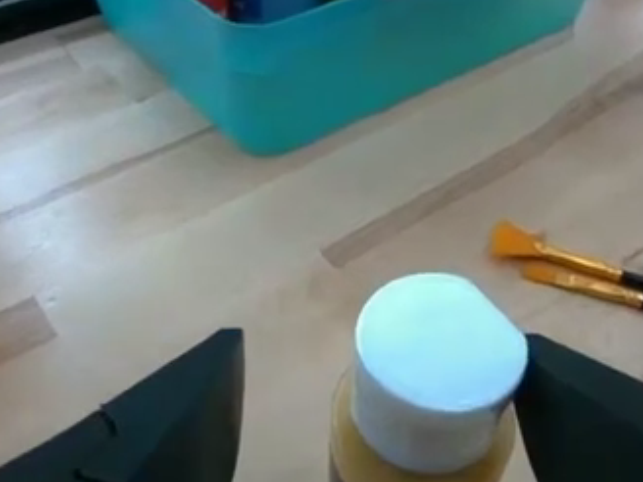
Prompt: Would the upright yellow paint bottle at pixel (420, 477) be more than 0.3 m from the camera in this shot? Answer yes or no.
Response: no

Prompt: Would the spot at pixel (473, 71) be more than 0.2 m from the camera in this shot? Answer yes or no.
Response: yes

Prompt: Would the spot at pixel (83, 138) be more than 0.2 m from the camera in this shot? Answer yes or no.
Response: yes

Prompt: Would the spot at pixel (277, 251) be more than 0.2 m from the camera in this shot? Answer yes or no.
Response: yes

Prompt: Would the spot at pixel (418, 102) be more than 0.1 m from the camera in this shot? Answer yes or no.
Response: yes

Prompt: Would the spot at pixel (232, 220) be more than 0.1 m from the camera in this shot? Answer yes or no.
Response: yes

